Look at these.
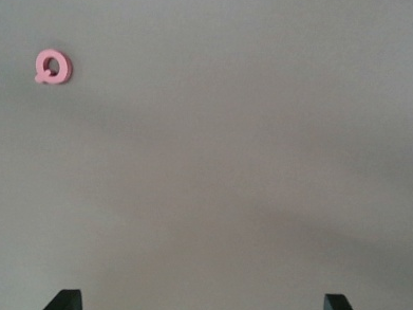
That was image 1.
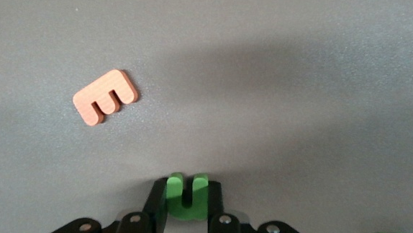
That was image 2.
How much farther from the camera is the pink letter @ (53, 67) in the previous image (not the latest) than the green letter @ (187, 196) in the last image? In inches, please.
9.4
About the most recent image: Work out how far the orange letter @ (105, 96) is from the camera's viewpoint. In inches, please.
6.0
